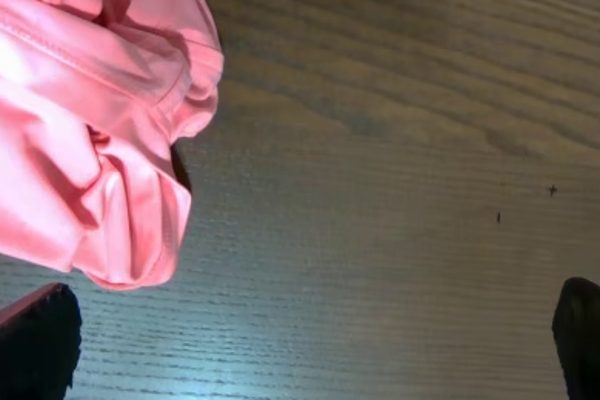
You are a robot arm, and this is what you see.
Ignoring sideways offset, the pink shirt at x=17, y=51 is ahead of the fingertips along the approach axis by 10.1 cm.
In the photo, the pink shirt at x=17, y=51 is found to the left of the gripper.
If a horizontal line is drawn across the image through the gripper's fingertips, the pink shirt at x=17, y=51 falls above it.
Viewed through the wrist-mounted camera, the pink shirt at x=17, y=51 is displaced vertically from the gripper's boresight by 1.9 cm up.
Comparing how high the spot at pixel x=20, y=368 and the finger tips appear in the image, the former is lower.
